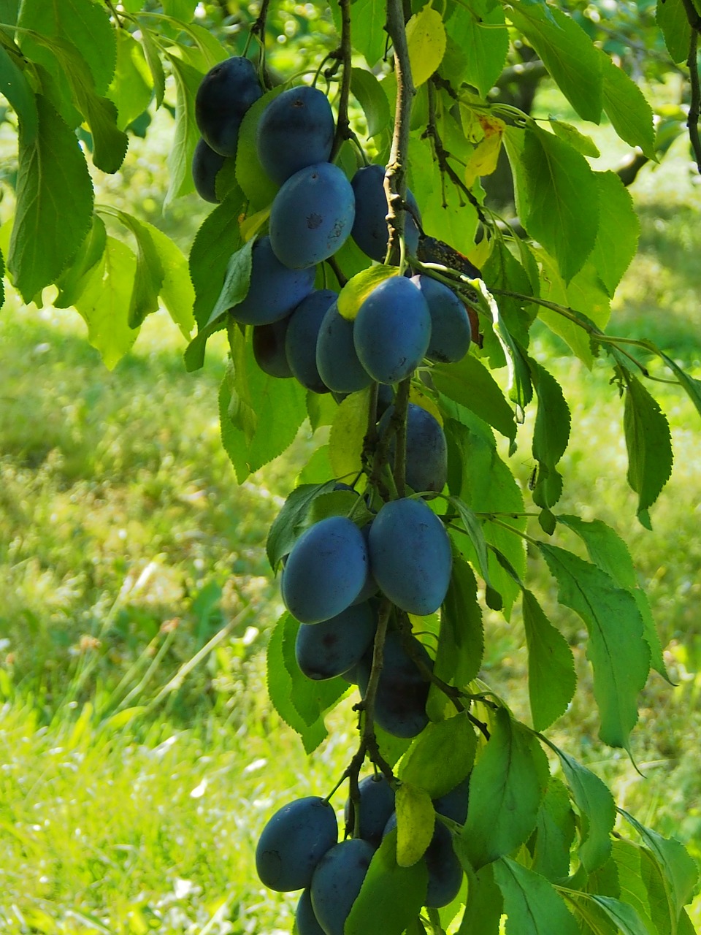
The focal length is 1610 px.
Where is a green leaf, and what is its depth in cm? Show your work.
Pixel: (49, 203)
Edges: (30, 300), (45, 98)
Size in pixels = sqrt((45 - 30)^2 + (300 - 98)^2) = 203 px
Real size: about 7.6 cm
Distance = focal length * real size / size in pixels = 1610 * 7.6 / 203 = 60.3 cm
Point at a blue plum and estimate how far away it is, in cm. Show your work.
Pixel: (410, 555)
Edges: (398, 500), (423, 614)
Size in pixels = sqrt((423 - 398)^2 + (614 - 500)^2) = 117 px
Real size: about 3.8 cm
Distance = focal length * real size / size in pixels = 1610 * 3.8 / 117 = 52.3 cm
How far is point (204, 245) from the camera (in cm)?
63.0
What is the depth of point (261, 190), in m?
0.594
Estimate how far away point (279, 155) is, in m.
0.569
